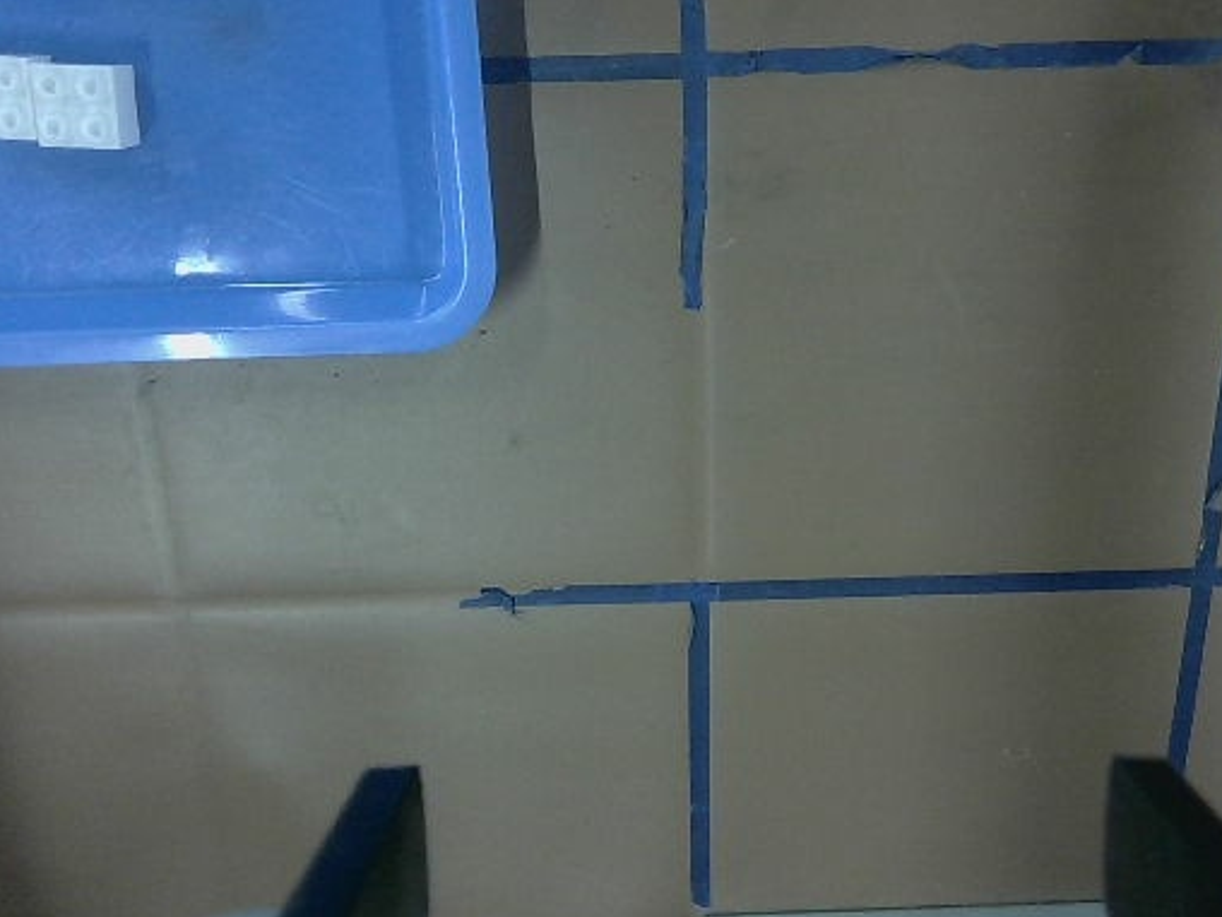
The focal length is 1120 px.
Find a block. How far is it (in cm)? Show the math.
Pixel: (85, 104)
Edge pixels: (84, 66), (84, 148)
Size in the image = 148 - 66 = 82 px
Physical size ~ 3.1 cm
Depth = focal length * physical size / size in the image = 1120 * 3.1 / 82 = 42.3 cm
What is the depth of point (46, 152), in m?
0.46
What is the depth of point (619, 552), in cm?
52.1
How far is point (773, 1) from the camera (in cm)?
44.5
